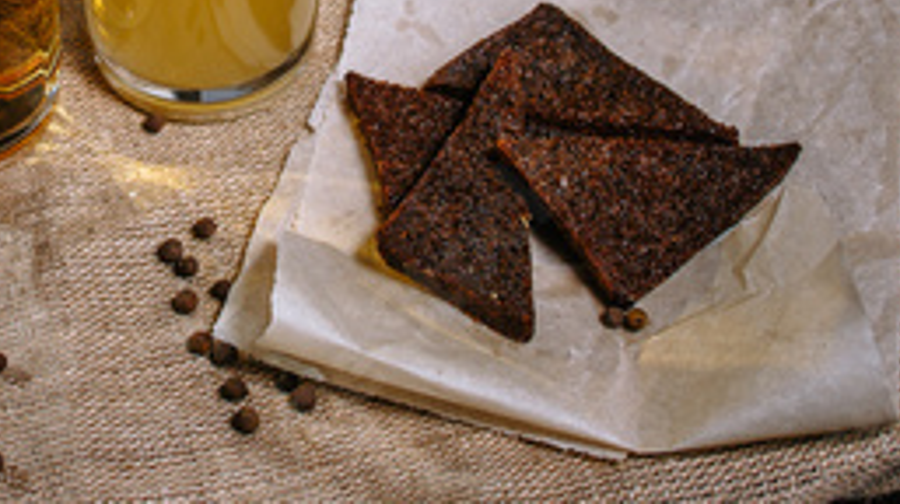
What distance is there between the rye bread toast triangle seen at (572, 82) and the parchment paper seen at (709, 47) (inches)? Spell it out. Two inches.
